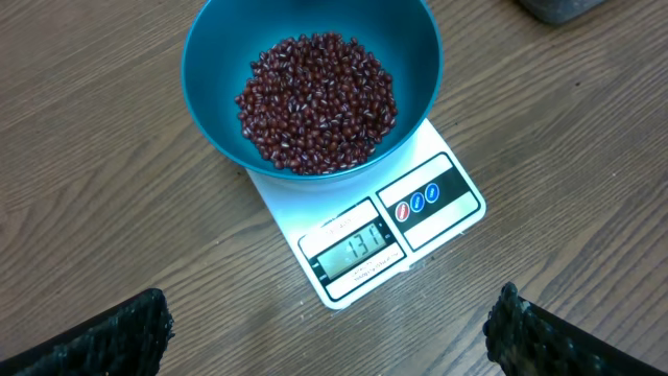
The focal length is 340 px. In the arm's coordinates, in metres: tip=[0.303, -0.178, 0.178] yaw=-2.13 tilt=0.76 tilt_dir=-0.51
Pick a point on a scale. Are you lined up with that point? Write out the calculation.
Scale: pixel (419, 226)
Spot straight below the gripper: (342, 299)
Offset right in the image ~ 0.059 m
Offset up in the image ~ 0.056 m
Image right, in the arm's axes = (cos(yaw), sin(yaw)) = (cos(-2.13), sin(-2.13)) = (-0.531, -0.848)
Image up, in the arm's axes = (-sin(yaw), cos(yaw)) = (0.848, -0.531)
Move = offset right * image right + offset up * image up = 0.059 * (-0.531, -0.848) + 0.056 * (0.848, -0.531) = (0.016, -0.080) m
New position = tip + move = (0.303, -0.178) + (0.016, -0.080) = (0.319, -0.258) m
Length of the move = sqrt(0.016**2 + (-0.080)**2) = 0.082 m
Lined up (within 0.02 m)? 0.082 >= 0.02, so no
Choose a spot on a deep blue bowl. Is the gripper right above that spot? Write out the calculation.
Deep blue bowl: pixel (209, 94)
Spot straight below the gripper: (342, 299)
Offset right in the image ~ -0.095 m
Offset up in the image ~ 0.138 m
Image right, in the arm's axes = (cos(yaw), sin(yaw)) = (cos(-2.13), sin(-2.13)) = (-0.531, -0.848)
Image up, in the arm's axes = (-sin(yaw), cos(yaw)) = (0.848, -0.531)
Move = offset right * image right + offset up * image up = -0.095 * (-0.531, -0.848) + 0.138 * (0.848, -0.531) = (0.167, 0.007) m
New position = tip + move = (0.303, -0.178) + (0.167, 0.007) = (0.470, -0.171) m
Length of the move = sqrt(0.167**2 + 0.007**2) = 0.167 m
Lined up (within 0.02 m)? 0.167 >= 0.02, so no
